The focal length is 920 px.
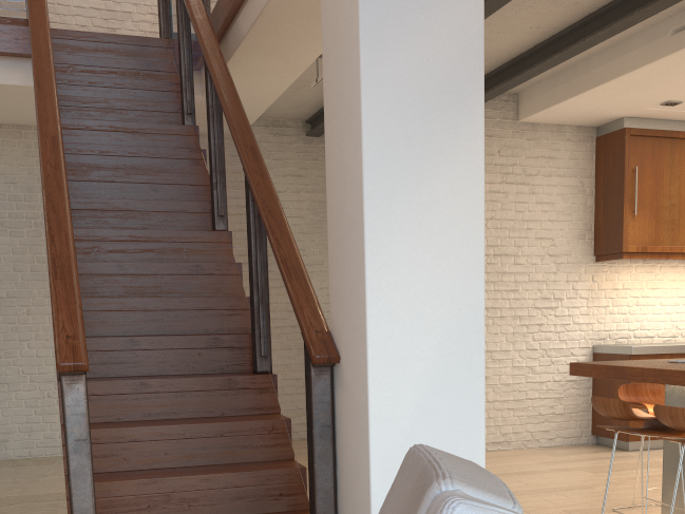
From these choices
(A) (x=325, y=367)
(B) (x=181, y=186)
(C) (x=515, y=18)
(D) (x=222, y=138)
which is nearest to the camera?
(A) (x=325, y=367)

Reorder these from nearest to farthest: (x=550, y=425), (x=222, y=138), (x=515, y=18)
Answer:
(x=222, y=138) < (x=515, y=18) < (x=550, y=425)

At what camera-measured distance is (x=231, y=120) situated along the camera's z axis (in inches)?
194

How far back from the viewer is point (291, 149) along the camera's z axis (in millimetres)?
9226

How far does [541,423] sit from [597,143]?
2.50 meters

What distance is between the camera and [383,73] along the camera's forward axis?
10.7 ft

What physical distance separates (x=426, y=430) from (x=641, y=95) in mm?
4873

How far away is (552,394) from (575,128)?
231 cm

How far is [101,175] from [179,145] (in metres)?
0.78

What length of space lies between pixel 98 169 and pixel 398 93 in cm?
321

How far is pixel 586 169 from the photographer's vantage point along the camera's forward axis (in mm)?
8375

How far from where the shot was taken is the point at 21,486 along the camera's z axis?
22.3 ft

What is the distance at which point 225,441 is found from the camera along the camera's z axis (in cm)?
410

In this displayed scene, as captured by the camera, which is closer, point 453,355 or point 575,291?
point 453,355

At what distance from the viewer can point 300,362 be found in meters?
3.82

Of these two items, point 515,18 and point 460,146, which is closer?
point 460,146

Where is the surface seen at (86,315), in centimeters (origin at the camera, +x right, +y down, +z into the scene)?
(-126, 29, 470)

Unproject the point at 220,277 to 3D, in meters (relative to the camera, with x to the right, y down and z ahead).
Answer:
(-0.66, 0.12, 5.16)

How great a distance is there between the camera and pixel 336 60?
3.49 metres

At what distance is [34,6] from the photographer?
5.63 meters

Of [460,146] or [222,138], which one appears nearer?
[460,146]

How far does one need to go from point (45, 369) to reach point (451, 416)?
19.7ft

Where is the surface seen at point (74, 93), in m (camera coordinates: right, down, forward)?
(-1.78, -1.05, 6.74)
